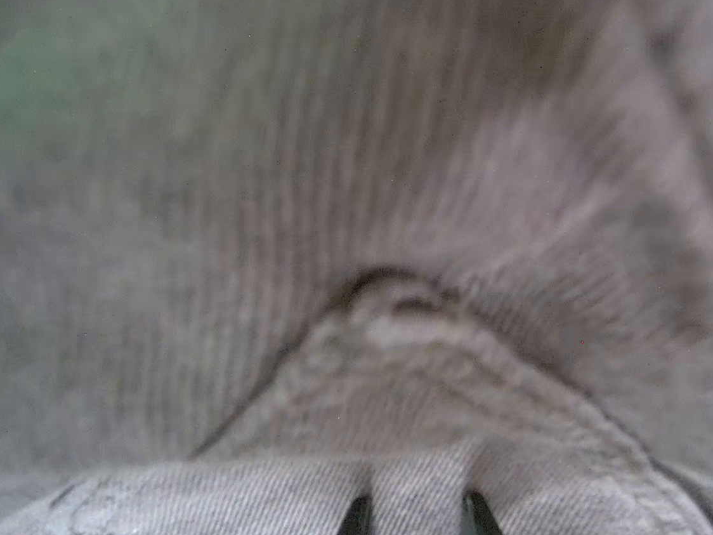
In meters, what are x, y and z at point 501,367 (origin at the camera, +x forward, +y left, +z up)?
(0.080, -0.029, -0.018)

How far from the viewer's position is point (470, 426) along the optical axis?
0.088 m

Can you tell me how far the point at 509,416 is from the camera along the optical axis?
0.278 ft

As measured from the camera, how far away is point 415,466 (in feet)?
0.307

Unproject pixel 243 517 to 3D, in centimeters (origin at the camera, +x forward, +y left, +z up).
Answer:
(10.4, 2.5, -5.5)

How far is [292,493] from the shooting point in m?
0.100

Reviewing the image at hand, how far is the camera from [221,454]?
99 mm

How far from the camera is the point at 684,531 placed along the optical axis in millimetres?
85

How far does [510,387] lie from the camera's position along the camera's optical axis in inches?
3.19

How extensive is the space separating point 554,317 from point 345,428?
48 millimetres

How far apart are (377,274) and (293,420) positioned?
3.4 cm

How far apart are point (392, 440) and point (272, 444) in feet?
0.084

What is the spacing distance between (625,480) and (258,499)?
84 mm

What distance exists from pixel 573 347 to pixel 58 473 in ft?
0.381

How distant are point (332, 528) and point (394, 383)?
4.1 centimetres

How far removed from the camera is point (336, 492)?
3.88 inches

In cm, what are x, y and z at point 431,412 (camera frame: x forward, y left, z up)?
(8.7, -1.6, -2.9)

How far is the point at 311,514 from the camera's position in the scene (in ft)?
0.331
